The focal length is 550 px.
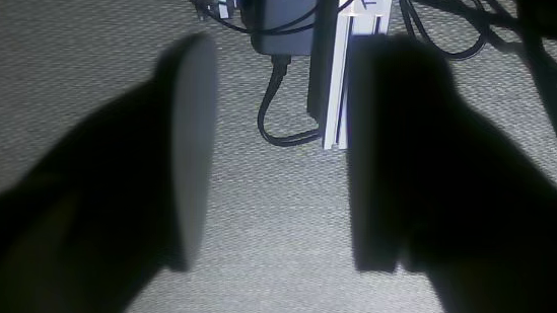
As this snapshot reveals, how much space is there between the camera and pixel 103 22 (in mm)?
654

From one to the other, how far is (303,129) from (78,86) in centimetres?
29.7

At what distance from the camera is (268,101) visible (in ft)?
2.374

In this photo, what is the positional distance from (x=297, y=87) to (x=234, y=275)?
1.176 ft

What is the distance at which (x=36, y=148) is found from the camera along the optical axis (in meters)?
0.764

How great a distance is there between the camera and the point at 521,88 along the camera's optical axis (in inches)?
30.10

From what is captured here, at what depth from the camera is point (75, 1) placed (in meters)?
0.637

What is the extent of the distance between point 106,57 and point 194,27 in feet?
0.388

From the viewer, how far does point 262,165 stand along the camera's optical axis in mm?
787

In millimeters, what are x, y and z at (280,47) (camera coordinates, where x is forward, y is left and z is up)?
(621, -3, 126)

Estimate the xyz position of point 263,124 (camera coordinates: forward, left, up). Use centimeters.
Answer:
(74.4, 2.0, 4.5)

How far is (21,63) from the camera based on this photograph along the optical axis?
0.684 meters

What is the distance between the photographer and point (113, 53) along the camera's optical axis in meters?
0.680

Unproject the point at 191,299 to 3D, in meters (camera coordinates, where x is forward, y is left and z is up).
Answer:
(0.949, 0.143, -0.233)

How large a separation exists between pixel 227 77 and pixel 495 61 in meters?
0.365

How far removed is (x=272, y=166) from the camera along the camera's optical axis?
0.788 m
